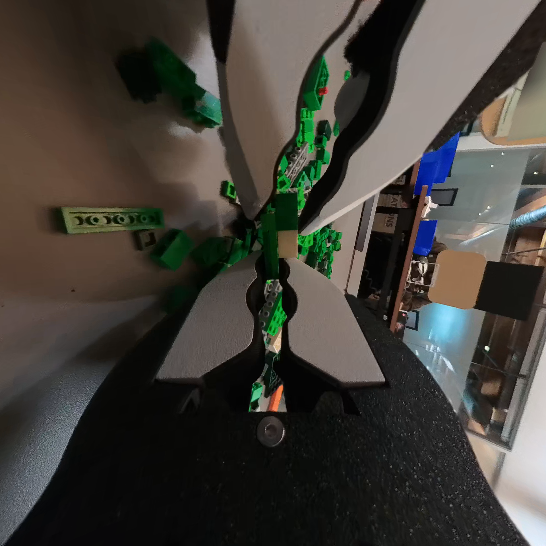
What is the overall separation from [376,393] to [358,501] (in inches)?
0.99

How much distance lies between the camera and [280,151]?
0.076m

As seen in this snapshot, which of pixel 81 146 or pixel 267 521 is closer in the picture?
pixel 267 521

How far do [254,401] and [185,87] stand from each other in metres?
0.222

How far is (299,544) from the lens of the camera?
0.119 ft

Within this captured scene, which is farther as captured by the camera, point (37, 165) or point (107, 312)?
point (107, 312)

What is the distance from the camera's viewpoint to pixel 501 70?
6.3 centimetres

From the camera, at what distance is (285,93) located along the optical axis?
0.064 meters

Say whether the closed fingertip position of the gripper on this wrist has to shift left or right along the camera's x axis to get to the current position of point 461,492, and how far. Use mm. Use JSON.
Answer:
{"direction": "right", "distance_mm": 36}

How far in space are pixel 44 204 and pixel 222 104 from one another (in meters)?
0.060

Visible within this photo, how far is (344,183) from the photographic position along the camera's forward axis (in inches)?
3.33

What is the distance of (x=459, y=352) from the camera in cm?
317.6

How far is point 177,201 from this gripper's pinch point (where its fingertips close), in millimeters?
63

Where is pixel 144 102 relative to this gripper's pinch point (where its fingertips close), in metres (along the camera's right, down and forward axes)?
(-0.046, -0.051, -0.062)

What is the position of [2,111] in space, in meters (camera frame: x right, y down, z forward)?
(-0.068, -0.041, 0.058)

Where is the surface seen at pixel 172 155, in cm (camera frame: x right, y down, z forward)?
(-4.3, -5.0, 9.8)

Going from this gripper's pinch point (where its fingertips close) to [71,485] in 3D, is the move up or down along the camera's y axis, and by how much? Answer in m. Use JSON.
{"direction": "down", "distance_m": 0.051}

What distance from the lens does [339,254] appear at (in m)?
0.371

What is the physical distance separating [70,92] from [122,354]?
92mm

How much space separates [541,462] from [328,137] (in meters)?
4.716

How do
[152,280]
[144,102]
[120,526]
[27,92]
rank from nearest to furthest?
[120,526] → [27,92] → [144,102] → [152,280]

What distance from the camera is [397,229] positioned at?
1.556 metres

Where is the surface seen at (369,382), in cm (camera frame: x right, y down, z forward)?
(2.7, 3.0, 6.3)

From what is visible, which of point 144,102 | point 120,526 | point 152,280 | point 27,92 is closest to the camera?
point 120,526

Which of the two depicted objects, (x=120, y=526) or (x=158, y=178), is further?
(x=158, y=178)

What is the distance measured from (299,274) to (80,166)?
0.088 meters

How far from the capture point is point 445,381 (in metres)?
3.264
